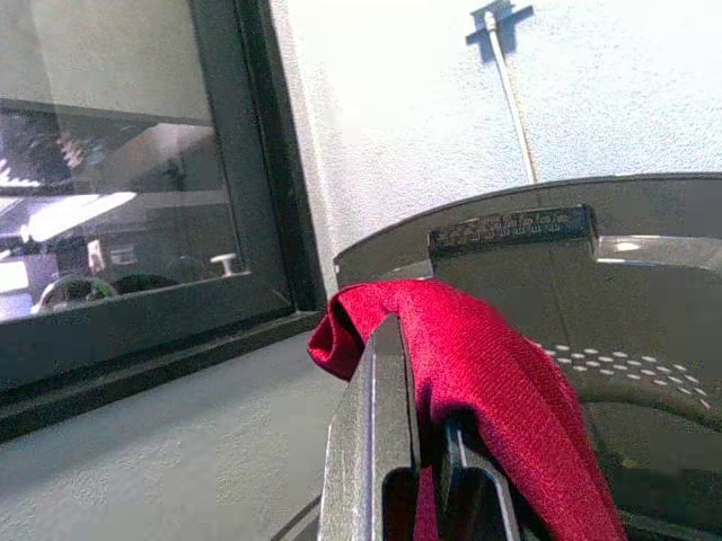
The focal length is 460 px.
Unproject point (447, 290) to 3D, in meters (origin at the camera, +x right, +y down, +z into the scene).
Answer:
(0.022, 0.007, 0.118)

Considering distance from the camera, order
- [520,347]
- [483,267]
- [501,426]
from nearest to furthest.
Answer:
[501,426], [520,347], [483,267]

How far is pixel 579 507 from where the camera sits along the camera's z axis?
64mm

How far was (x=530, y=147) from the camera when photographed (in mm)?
518

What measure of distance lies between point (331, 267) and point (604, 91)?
1.433ft

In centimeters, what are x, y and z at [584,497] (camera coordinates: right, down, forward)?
(3.2, 3.4, 6.5)

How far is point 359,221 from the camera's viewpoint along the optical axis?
2.257 feet

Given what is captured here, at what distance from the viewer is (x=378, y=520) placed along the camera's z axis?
6.0cm

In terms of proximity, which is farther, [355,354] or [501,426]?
[355,354]

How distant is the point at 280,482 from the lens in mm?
645

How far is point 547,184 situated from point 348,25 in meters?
0.419

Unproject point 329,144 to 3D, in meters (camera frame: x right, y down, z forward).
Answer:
(-0.049, -0.182, 0.698)

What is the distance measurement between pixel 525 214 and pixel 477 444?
0.353 m

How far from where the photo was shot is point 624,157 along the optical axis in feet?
1.518

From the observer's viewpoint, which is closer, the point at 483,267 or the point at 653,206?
the point at 653,206

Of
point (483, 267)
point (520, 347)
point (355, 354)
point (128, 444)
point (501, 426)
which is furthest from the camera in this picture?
point (128, 444)

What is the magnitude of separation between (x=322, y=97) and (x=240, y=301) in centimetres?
32.9

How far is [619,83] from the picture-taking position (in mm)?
458

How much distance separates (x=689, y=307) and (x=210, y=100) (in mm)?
622

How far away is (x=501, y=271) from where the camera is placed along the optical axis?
0.408m

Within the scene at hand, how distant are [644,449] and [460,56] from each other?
455 millimetres

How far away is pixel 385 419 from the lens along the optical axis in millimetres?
71

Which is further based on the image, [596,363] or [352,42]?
[352,42]
